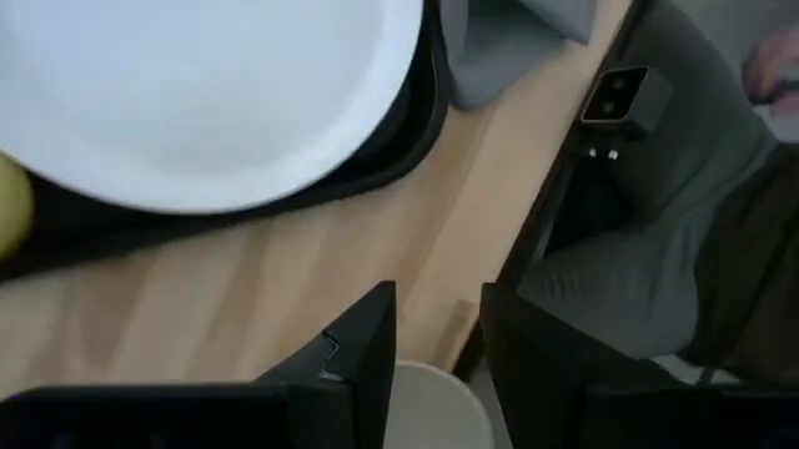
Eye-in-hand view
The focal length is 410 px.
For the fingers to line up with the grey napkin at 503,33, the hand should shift 6.7 cm right.
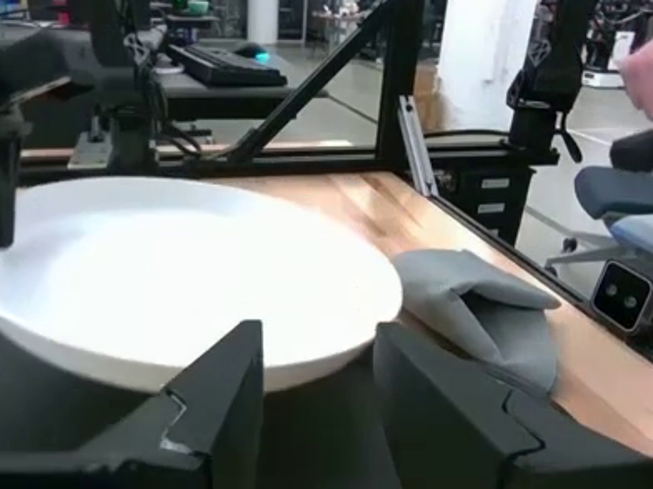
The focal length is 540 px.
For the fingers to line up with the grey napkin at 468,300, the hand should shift 13.8 cm right.
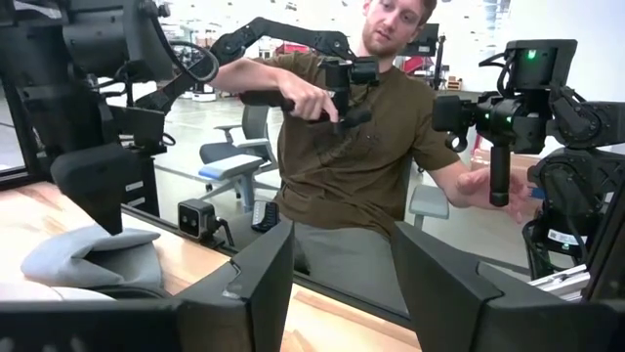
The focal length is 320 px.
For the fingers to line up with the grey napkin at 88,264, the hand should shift 24.3 cm left.
